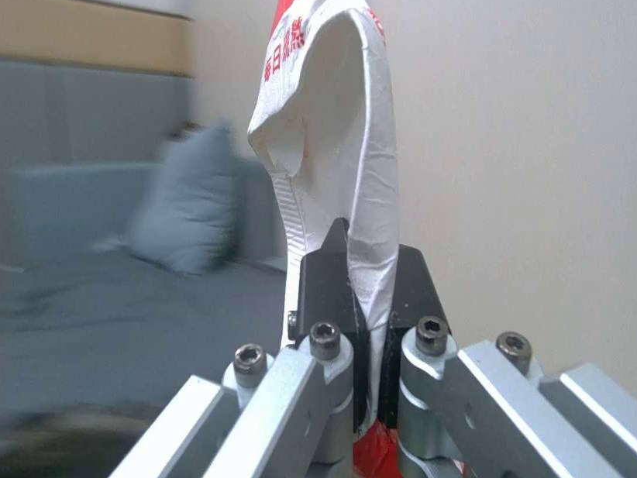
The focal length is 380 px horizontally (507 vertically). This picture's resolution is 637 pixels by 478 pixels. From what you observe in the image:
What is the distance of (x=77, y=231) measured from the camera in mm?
1507

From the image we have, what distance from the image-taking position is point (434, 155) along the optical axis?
2.252 feet

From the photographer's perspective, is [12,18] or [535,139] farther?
[12,18]

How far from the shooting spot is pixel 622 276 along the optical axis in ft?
1.648

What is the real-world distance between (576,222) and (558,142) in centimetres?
9.0

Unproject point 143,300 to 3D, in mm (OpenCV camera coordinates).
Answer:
(-411, 110, 884)

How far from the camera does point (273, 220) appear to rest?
3.860ft

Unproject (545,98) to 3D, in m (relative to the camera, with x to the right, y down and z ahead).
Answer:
(0.319, -0.149, 0.526)

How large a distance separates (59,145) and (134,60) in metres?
0.438

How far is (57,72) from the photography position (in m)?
1.610

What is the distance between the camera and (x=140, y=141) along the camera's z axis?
179.4 centimetres

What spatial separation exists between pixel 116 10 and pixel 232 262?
1182 mm

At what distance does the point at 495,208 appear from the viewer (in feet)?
2.033

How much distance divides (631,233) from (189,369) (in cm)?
65.3

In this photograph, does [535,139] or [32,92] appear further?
[32,92]

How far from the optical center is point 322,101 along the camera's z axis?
0.440 ft

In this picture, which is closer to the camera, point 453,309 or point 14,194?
point 453,309

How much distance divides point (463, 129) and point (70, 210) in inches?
59.67

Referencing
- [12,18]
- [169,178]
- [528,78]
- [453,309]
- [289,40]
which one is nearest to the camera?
[289,40]

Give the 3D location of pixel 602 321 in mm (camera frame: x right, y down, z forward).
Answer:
(406, 88, 532)

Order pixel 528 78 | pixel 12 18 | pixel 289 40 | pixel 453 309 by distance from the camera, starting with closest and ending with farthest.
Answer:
pixel 289 40 → pixel 528 78 → pixel 453 309 → pixel 12 18

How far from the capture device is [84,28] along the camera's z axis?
1664 mm

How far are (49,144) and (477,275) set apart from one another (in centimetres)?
174.8
